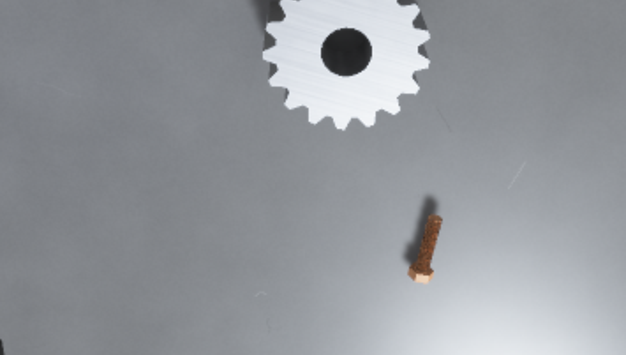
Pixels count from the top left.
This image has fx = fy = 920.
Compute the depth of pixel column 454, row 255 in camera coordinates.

I'd estimate 10.3in.

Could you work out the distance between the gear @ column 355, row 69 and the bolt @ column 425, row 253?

The distance is about 2.4in.

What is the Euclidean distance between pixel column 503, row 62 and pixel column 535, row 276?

Straight line: 2.6in.

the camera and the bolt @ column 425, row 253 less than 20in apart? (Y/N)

Y

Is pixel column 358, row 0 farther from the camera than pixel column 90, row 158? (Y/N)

N

